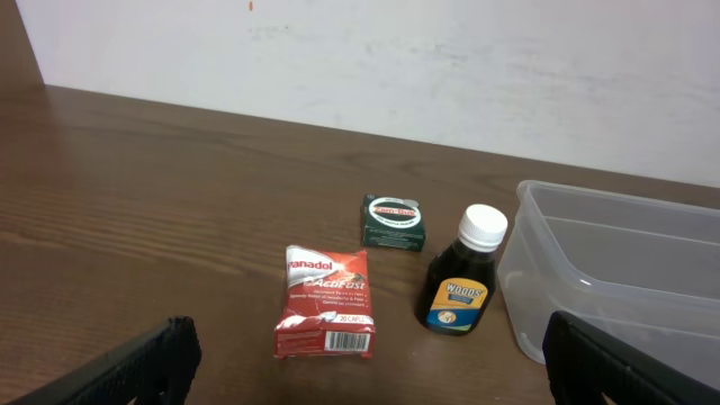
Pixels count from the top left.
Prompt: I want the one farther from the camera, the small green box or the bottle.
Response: The small green box

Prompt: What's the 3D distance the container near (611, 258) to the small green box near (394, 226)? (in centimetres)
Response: 21.9 centimeters

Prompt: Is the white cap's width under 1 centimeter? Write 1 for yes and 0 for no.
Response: 0

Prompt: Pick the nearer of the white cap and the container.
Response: The white cap

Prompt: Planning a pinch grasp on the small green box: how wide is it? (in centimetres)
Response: 6.2 centimeters

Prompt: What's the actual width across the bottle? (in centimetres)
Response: 4.4 centimeters

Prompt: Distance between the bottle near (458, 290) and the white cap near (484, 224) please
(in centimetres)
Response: 5.8 centimeters

